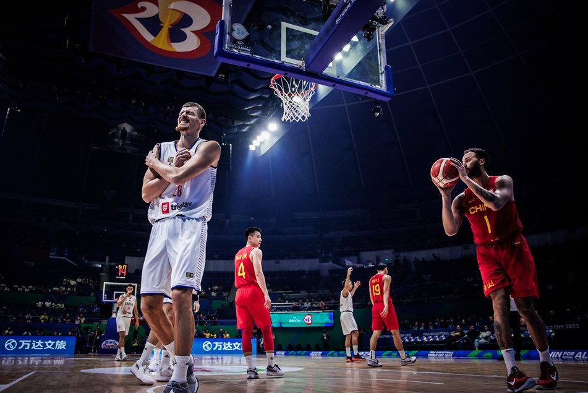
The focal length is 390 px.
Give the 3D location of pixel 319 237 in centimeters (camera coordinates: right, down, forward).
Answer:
(210, 336, 3149)

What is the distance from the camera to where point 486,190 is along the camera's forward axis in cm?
367

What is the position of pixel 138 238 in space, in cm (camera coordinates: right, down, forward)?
(-1247, 337, 3098)

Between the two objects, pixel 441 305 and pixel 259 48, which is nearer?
pixel 259 48

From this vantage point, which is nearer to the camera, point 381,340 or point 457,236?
point 381,340

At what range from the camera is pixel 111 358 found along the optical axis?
12.7 metres

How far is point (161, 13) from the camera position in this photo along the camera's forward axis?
11.0m

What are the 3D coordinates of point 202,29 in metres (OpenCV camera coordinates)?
(-2.62, -4.78, 11.16)

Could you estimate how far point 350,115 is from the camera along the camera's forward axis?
22745 millimetres

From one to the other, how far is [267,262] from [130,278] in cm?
1032

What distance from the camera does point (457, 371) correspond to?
6.09m

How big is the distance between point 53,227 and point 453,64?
94.0 ft

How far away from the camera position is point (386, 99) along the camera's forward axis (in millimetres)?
8498

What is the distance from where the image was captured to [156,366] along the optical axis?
673 centimetres

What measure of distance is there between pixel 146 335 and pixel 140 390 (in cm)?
1720

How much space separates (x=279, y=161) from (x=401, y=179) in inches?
335

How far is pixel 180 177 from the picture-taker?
3.05 meters

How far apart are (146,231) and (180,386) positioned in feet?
97.5

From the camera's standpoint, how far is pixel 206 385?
433cm

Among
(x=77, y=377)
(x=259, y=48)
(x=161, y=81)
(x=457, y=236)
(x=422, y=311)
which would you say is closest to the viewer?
(x=77, y=377)

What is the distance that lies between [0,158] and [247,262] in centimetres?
2595

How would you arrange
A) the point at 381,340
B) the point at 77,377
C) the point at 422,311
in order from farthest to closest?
the point at 422,311 > the point at 381,340 > the point at 77,377

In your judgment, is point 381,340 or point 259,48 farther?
point 381,340
